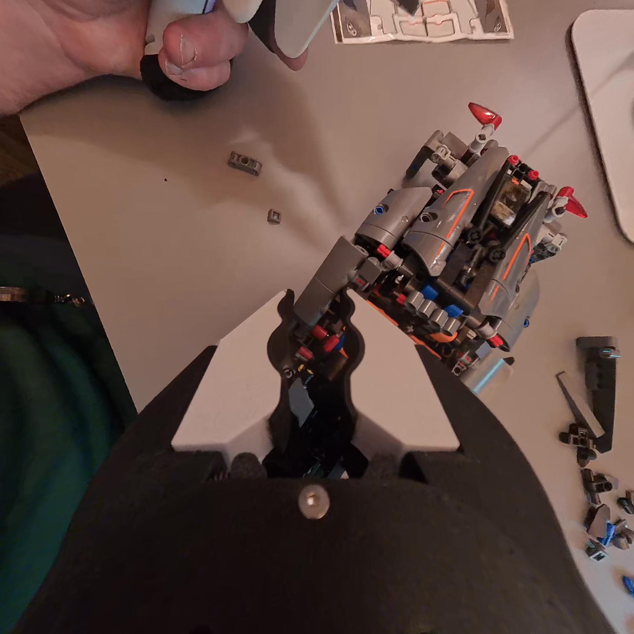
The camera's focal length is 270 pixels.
The 3D distance between pixel 205,273 and the sticker sheet at pixel 425,20 comes to 281 mm.
Measured from the camera, the lego model at pixel 456,247 is 142 mm away.
Along the camera's viewing axis, the small grey beam at pixel 244,163 is 194 mm out.
The distance from the lego model at pixel 456,247 to the small grey beam at pixel 244,163 is 156 mm.
